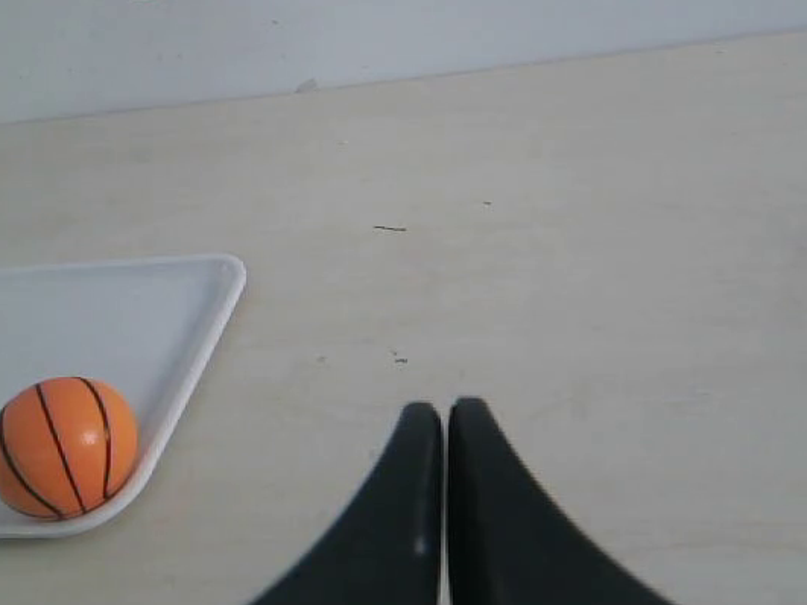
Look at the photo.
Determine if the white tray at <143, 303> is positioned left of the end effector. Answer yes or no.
yes
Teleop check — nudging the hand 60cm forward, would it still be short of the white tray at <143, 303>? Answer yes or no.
no
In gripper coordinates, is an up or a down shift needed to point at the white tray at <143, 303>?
down
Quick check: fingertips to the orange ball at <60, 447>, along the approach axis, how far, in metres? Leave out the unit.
0.164
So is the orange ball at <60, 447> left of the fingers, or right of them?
left
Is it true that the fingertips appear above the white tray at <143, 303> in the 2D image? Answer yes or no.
no
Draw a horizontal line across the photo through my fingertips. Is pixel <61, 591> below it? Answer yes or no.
yes
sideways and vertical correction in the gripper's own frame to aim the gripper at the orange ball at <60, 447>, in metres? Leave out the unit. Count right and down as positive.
[-0.155, 0.111]
